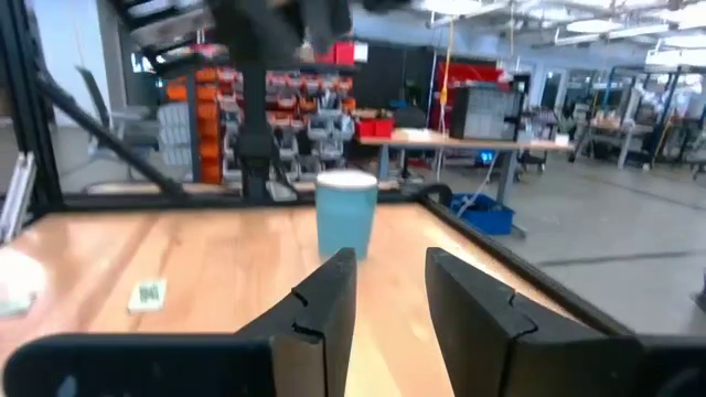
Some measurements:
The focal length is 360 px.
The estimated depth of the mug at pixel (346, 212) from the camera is 49.3 centimeters.
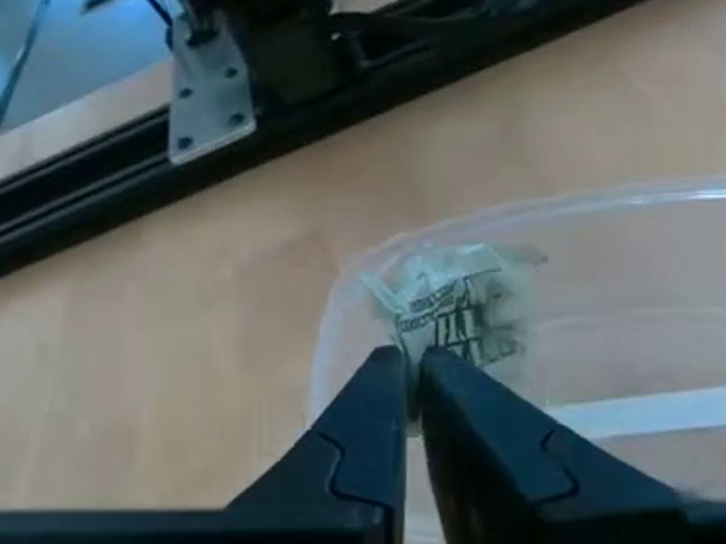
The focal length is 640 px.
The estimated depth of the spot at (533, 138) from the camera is 28.4 centimeters.
